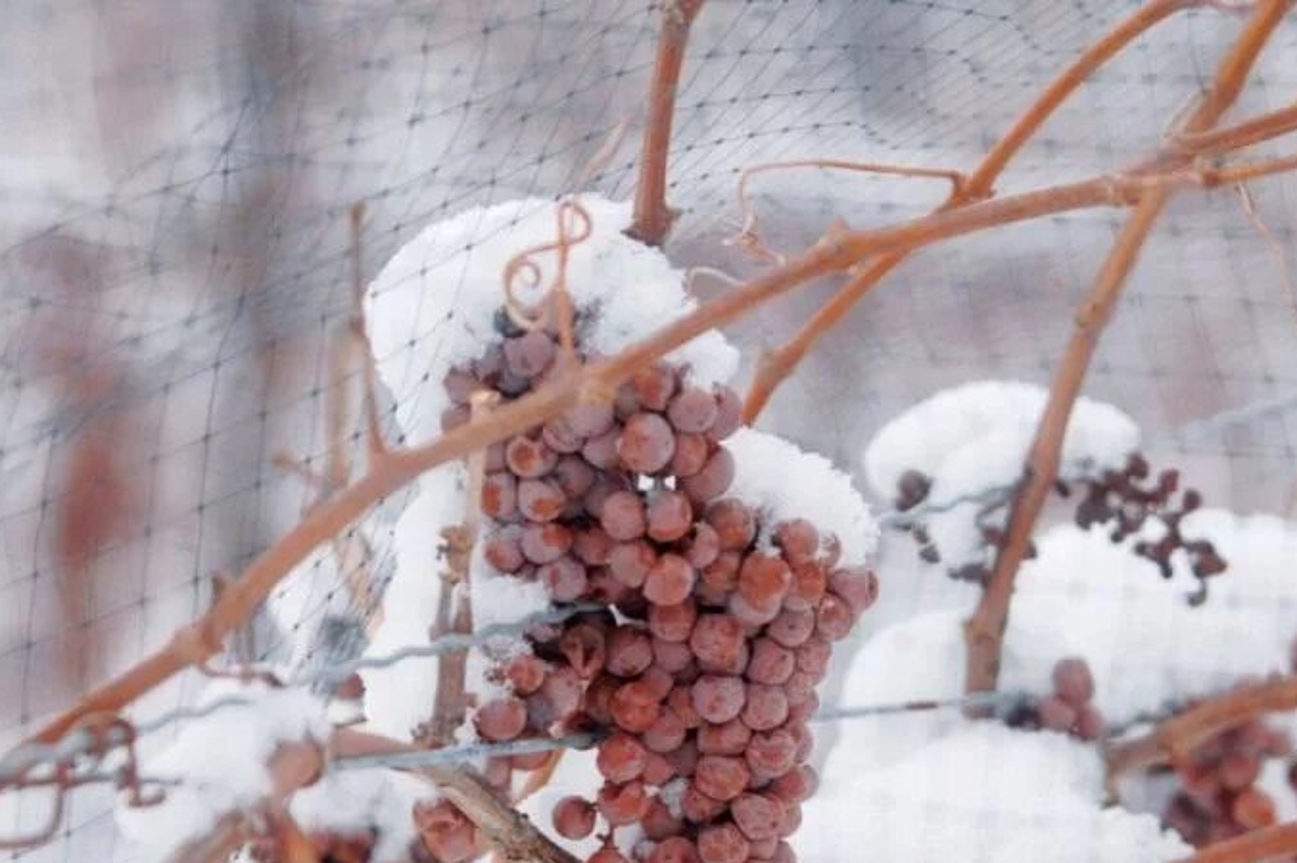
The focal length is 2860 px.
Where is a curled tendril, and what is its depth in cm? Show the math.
Position in the image: (534, 271)
Edge pixels: (515, 325), (580, 204)
Apparent span = √((580 − 515)² + (325 − 204)²) = 137 px
Real span ≈ 3.7 cm
Depth = focal length × real span ÷ apparent span = 2860 × 3.7 ÷ 137 = 77.2 cm
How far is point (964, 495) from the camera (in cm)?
103.1
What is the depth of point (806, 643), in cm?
76.7
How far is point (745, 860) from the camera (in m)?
0.780
